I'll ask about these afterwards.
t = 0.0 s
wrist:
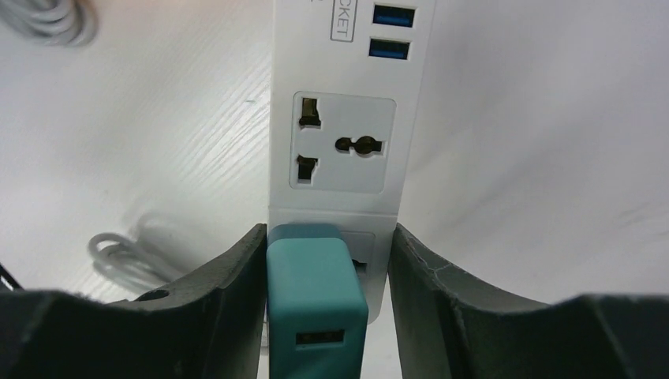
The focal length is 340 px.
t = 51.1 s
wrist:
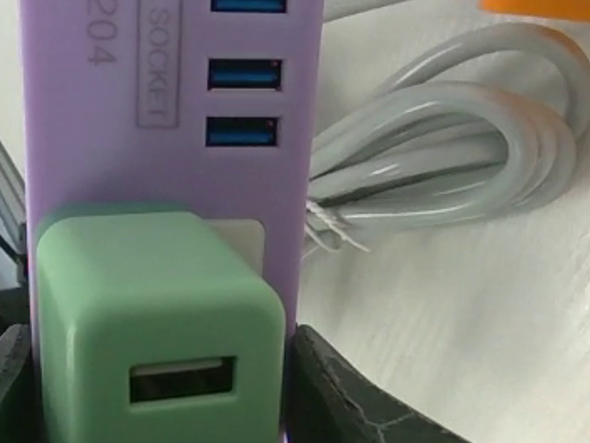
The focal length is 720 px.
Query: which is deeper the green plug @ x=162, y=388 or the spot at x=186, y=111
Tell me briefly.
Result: The spot at x=186, y=111 is further away.
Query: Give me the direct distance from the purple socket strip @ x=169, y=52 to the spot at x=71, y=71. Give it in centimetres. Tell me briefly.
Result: About 1.6 centimeters, straight-line.
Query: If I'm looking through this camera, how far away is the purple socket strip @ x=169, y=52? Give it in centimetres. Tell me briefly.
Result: Depth: 11.3 centimeters.
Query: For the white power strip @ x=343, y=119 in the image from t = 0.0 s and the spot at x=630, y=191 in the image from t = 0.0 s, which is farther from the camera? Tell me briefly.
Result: Looks like the spot at x=630, y=191 in the image from t = 0.0 s.
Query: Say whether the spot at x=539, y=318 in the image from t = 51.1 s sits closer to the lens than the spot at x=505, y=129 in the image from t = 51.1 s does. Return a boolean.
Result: false
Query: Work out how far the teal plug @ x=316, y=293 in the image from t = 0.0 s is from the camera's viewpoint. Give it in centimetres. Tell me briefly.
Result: 9.5 centimeters from the camera.
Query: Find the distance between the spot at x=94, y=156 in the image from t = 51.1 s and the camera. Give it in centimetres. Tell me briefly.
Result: Maybe 11.3 centimeters.
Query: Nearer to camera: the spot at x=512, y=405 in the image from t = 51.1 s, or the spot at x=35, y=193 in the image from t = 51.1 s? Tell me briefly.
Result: It's the spot at x=35, y=193 in the image from t = 51.1 s.
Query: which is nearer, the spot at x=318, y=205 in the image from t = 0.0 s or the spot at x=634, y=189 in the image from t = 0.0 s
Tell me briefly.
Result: It looks like the spot at x=318, y=205 in the image from t = 0.0 s is nearer.
